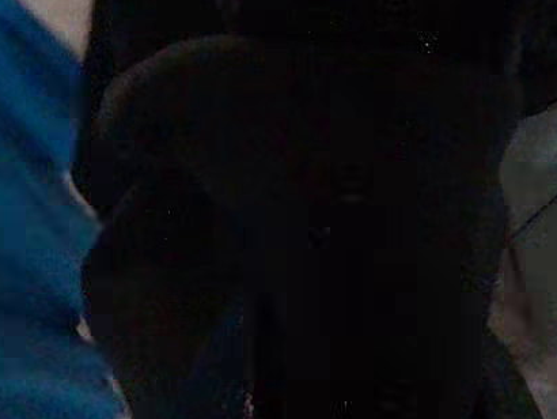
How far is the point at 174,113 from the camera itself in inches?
2.76

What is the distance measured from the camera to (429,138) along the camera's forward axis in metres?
0.060

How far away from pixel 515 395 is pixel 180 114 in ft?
0.179

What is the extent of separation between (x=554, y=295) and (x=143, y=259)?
1.981ft

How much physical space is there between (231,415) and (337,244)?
0.075 feet

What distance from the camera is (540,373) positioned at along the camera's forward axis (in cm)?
71.0

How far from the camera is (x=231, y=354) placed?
0.067 meters

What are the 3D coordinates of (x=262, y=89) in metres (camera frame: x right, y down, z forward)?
(-0.002, -0.014, 0.063)

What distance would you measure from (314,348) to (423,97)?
3.0 centimetres

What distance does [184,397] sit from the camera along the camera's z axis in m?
0.069

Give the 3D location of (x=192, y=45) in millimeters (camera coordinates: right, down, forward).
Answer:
(-11, -20, 69)

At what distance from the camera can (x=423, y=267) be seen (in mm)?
58

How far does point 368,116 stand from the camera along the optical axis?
0.197 feet

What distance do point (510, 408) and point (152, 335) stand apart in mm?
80

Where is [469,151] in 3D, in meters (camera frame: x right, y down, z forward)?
(0.021, -0.006, 0.061)

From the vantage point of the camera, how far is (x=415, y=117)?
0.060m

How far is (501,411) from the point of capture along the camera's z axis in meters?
0.064
